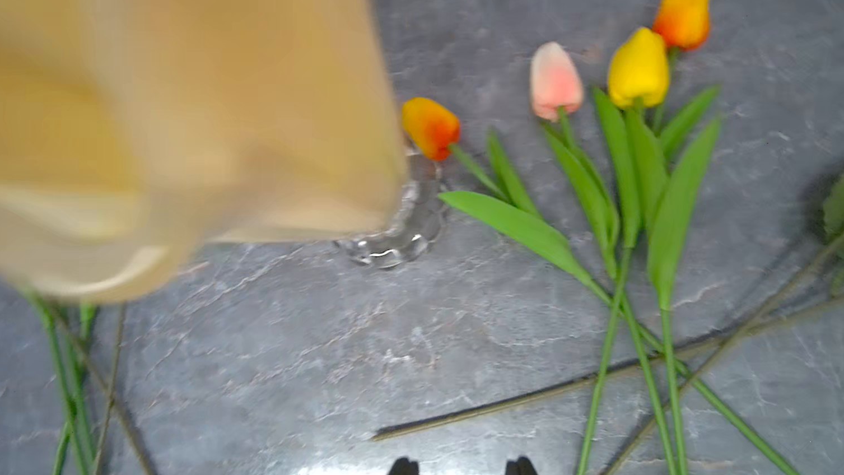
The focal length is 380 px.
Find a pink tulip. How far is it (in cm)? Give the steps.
Position in the image: (557, 79)
Edge pixels: (530, 81), (581, 81)
Size in pixels = 581 - 530 = 51 px
Physical size: about 3.3 cm
Distance from the camera = focal length * physical size / size in pixels = 380 * 3.3 / 51 = 24.6 cm
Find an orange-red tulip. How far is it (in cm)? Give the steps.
Position in the image: (431, 129)
Edge pixels: (402, 108), (452, 144)
Size in pixels = sqrt((452 - 402)^2 + (144 - 108)^2) = 62 px
Physical size: about 4.3 cm
Distance from the camera = focal length * physical size / size in pixels = 380 * 4.3 / 62 = 26.4 cm
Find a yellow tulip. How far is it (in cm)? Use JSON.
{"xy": [638, 68], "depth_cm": 23.6}
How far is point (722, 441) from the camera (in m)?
0.238
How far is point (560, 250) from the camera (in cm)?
25.1
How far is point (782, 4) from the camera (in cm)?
25.8
